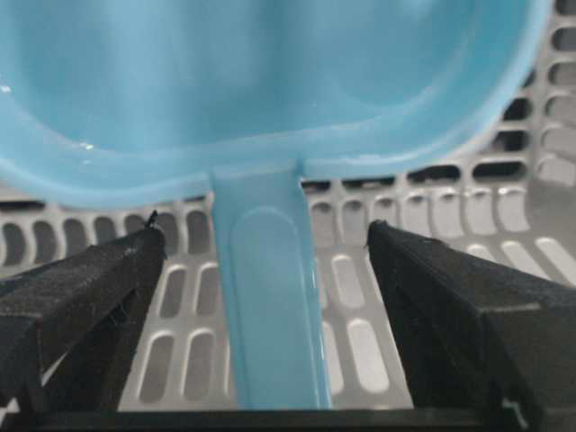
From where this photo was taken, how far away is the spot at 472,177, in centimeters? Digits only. 24.3
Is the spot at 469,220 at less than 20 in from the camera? yes
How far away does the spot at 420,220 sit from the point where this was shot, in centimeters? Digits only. 24.8
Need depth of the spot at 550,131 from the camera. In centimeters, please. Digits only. 23.8
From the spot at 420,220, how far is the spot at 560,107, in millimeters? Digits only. 73
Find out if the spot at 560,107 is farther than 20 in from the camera no
